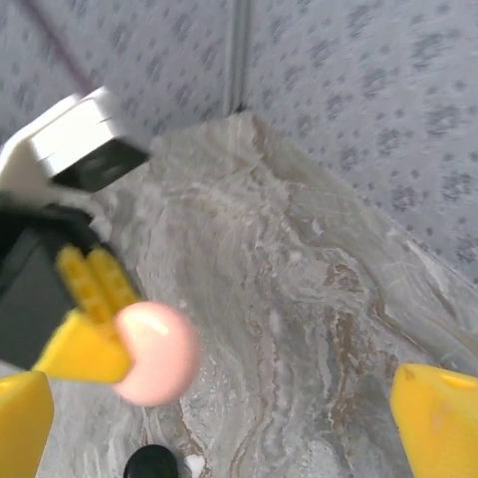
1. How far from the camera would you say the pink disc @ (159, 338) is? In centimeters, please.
17.5
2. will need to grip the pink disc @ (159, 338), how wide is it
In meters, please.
0.031
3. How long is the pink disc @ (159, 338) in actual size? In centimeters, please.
4.7
